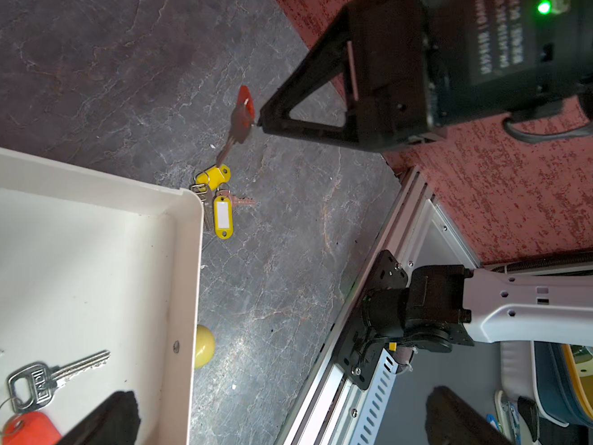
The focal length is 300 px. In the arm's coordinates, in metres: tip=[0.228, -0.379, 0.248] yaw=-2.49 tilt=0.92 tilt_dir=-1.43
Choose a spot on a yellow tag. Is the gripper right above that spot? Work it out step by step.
Yellow tag: pixel (222, 206)
Going straight down, the gripper lands at: (161, 362)
Error right in the picture ≈ 0.069 m
Error up in the picture ≈ 0.153 m
Picture right, in the arm's axes = (cos(yaw), sin(yaw)) = (cos(-2.49), sin(-2.49)) = (-0.795, -0.606)
Picture up, in the arm's axes = (-sin(yaw), cos(yaw)) = (0.606, -0.795)
Move = error right · picture right + error up · picture up = 0.069 · (-0.795, -0.606) + 0.153 · (0.606, -0.795) = (0.038, -0.163) m
Goal = tip + move = (0.228, -0.379) + (0.038, -0.163) = (0.266, -0.542) m
Length of the move = √(0.038² + (-0.163)²) = 0.167 m
Lined up (within 0.02 m)? 0.167 ≥ 0.02, so no
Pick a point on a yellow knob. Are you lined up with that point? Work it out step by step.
Yellow knob: pixel (204, 349)
Going straight down, the gripper lands at: (161, 362)
Error right in the picture ≈ 0.022 m
Error up in the picture ≈ 0.009 m
Picture right, in the arm's axes = (cos(yaw), sin(yaw)) = (cos(-2.49), sin(-2.49)) = (-0.795, -0.606)
Picture up, in the arm's axes = (-sin(yaw), cos(yaw)) = (0.606, -0.795)
Move = error right · picture right + error up · picture up = 0.022 · (-0.795, -0.606) + 0.009 · (0.606, -0.795) = (-0.012, -0.020) m
Goal = tip + move = (0.228, -0.379) + (-0.012, -0.020) = (0.216, -0.399) m
Length of the move = √((-0.012)² + (-0.020)²) = 0.023 m
Lined up (within 0.02 m)? 0.023 ≥ 0.02, so no
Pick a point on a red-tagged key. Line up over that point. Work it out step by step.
Red-tagged key: pixel (33, 439)
Going straight down, the gripper lands at: (161, 362)
Error right in the picture ≈ -0.068 m
Error up in the picture ≈ -0.036 m
Picture right, in the arm's axes = (cos(yaw), sin(yaw)) = (cos(-2.49), sin(-2.49)) = (-0.795, -0.606)
Picture up, in the arm's axes = (-sin(yaw), cos(yaw)) = (0.606, -0.795)
Move = error right · picture right + error up · picture up = -0.068 · (-0.795, -0.606) + (-0.036) · (0.606, -0.795) = (0.032, 0.070) m
Goal = tip + move = (0.228, -0.379) + (0.032, 0.070) = (0.260, -0.309) m
Length of the move = √(0.032² + 0.070²) = 0.077 m
Lined up already (within 0.02 m)? 0.077 ≥ 0.02, so no
